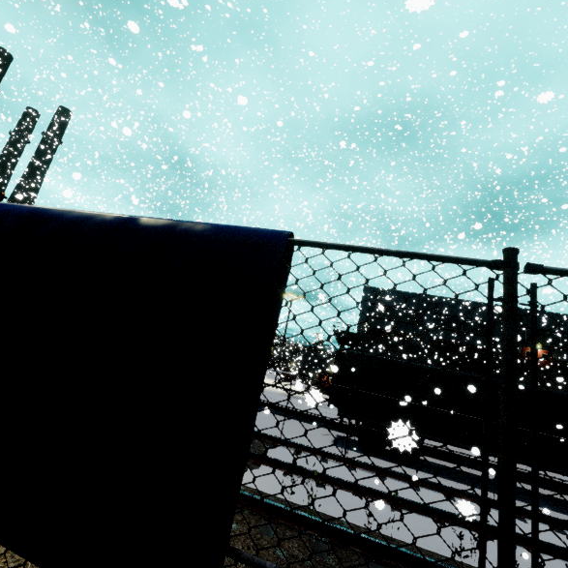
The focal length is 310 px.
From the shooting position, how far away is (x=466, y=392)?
41.1 feet

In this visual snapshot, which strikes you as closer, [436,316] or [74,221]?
[74,221]

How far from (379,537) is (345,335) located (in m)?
37.9

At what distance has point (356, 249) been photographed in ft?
5.76

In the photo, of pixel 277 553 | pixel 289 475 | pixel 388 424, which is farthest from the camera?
pixel 388 424

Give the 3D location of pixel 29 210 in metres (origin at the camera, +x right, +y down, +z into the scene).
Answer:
(-1.96, -0.57, 2.30)

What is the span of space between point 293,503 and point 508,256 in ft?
19.7

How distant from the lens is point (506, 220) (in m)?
14.1

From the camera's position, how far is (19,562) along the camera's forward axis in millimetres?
2918

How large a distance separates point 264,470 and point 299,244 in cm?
654

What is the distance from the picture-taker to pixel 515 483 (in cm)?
134

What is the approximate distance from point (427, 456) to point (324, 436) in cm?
538

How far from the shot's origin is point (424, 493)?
311 inches

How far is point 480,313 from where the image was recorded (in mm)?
40199

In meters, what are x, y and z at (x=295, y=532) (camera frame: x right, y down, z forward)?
(0.16, 3.60, 4.60)

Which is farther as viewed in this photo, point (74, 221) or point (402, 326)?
point (402, 326)

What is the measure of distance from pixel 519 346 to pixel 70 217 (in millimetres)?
47422

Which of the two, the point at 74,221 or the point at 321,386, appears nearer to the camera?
the point at 74,221

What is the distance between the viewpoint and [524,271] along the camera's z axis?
1.58 m

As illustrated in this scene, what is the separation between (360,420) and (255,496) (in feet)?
30.2

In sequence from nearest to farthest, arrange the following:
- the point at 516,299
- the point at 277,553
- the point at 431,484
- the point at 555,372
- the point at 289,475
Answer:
the point at 516,299
the point at 277,553
the point at 289,475
the point at 431,484
the point at 555,372

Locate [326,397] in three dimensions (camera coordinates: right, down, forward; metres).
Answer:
(4.17, 11.24, 31.35)

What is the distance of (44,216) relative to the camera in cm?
223
